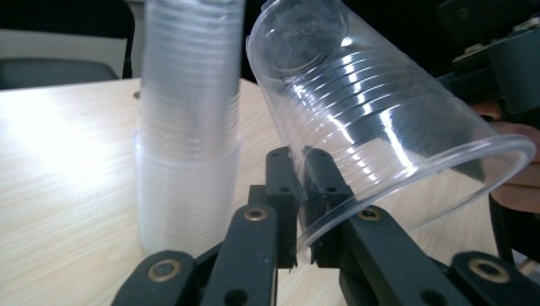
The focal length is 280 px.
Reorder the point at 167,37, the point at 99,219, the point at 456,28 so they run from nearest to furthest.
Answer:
the point at 167,37, the point at 456,28, the point at 99,219

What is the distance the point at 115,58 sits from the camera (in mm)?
1234

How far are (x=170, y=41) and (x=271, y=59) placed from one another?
52 mm

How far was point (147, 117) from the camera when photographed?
0.154 m

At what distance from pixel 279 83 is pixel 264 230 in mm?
74

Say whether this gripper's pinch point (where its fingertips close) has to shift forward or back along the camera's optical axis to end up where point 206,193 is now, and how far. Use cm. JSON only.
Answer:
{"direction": "forward", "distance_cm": 6.5}

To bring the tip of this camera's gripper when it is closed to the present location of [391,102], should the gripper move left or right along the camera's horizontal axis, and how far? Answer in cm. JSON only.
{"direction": "right", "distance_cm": 2.8}

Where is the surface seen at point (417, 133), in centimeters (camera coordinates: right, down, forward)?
(4.2, -0.6, 7.9)

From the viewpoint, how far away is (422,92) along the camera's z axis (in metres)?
0.086

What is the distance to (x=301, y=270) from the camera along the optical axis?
0.736ft

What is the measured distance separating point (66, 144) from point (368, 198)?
34.4cm

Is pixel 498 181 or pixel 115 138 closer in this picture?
pixel 498 181

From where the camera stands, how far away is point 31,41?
1.102 meters

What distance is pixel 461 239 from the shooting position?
29.9 centimetres

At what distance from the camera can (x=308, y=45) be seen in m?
0.111

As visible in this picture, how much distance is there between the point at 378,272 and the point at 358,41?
3.17 inches

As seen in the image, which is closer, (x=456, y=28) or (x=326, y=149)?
(x=326, y=149)

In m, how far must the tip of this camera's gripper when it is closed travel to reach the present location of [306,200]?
0.029

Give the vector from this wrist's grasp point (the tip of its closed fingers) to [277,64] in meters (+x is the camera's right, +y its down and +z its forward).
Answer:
(-0.007, -0.047, 0.010)

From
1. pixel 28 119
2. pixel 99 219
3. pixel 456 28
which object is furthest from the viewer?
pixel 28 119

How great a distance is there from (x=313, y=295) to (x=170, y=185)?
0.442ft

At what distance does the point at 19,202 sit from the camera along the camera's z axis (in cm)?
22.8

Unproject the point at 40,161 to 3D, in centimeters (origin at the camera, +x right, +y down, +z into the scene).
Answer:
(-23.1, 0.8, 27.5)

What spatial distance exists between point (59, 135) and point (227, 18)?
28.8 centimetres

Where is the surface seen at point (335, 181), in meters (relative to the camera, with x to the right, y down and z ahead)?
(0.019, 0.008, 0.081)

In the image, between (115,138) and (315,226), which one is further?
(115,138)

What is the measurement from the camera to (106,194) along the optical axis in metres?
0.254
